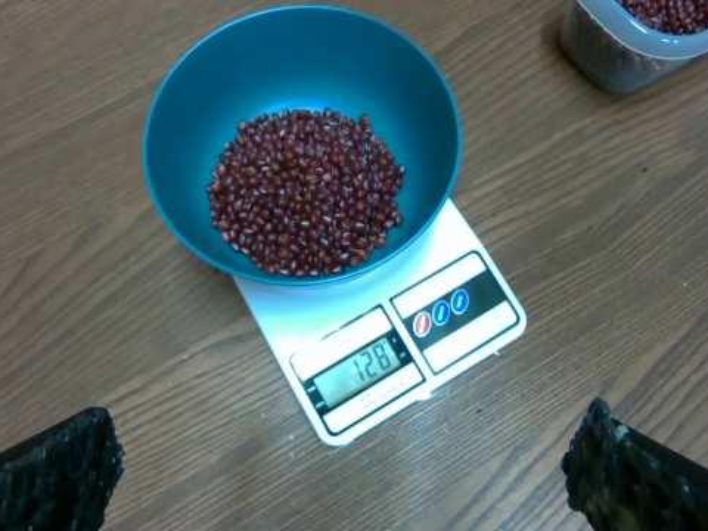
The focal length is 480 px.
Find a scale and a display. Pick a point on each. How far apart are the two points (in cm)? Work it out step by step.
Scale: pixel (375, 337), depth ≈ 30.2 cm
Display: pixel (366, 368), depth ≈ 29.8 cm
Difference in the image plane ≈ 1.9 cm
Depth difference = 30.2 - 29.8 = 0.4 cm
Distance = √(difference in the image plane² + depth difference²) = √(1.9² + 0.4²) = 1.9 cm
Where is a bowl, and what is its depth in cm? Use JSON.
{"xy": [297, 56], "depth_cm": 30.2}
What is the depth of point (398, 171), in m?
0.308
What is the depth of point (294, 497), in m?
0.291
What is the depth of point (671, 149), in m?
0.362
